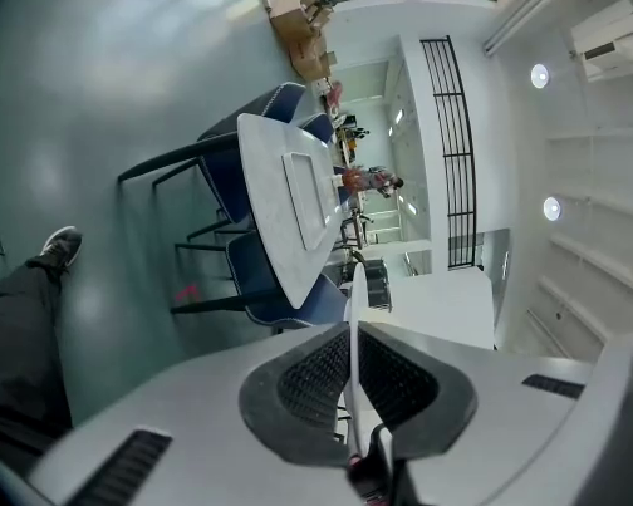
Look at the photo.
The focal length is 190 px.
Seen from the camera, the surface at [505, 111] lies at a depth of 2401 millimeters.
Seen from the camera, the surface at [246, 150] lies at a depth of 440 millimeters.
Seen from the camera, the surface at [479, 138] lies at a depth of 2966 millimeters.
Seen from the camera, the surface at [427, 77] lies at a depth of 2768 millimeters.
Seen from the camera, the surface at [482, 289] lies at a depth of 3312 millimeters.
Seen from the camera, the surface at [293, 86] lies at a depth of 515 millimeters.
